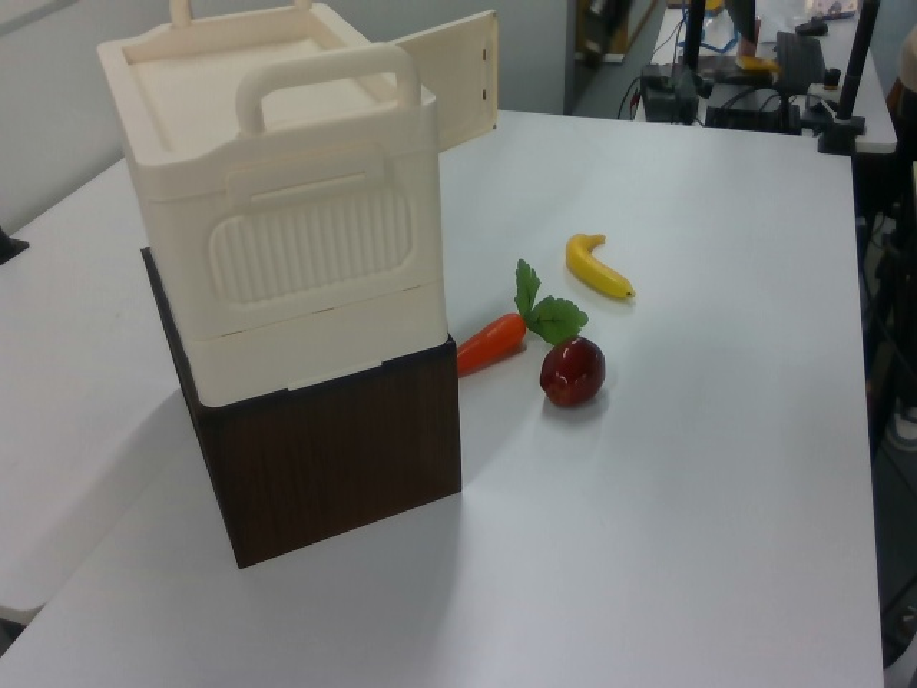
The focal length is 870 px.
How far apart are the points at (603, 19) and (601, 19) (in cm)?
0.3
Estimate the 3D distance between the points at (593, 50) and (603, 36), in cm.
4.1
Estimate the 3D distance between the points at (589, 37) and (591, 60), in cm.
4.0
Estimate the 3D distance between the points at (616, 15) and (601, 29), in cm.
3.5
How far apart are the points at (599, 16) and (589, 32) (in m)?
0.048
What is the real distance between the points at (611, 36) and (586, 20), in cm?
6.3
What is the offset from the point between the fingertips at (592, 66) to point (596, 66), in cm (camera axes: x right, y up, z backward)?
0.4, -0.3, 1.0
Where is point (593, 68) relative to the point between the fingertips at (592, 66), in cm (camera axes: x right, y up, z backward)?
0.0, -0.6, 1.3
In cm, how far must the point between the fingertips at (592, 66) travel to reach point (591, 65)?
1.5
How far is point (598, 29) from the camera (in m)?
1.007
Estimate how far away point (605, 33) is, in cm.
102.2
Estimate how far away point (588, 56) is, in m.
1.071
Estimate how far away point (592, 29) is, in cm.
101.3
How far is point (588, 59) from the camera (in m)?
1.073
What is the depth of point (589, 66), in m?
1.085
